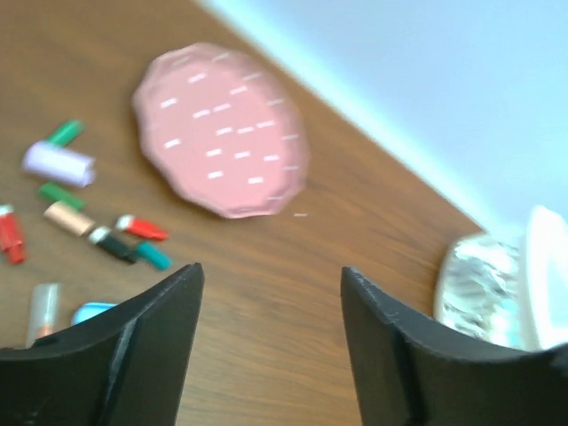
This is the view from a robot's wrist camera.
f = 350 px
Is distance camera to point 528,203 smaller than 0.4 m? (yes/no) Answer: no
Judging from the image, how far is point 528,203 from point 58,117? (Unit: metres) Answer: approx. 0.836 m
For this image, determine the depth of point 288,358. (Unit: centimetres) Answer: approx. 36.7 cm
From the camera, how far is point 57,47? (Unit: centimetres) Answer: approx. 30.3 cm
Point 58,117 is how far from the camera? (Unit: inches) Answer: approx. 11.3 in
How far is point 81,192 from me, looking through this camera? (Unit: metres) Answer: approx. 0.284 m
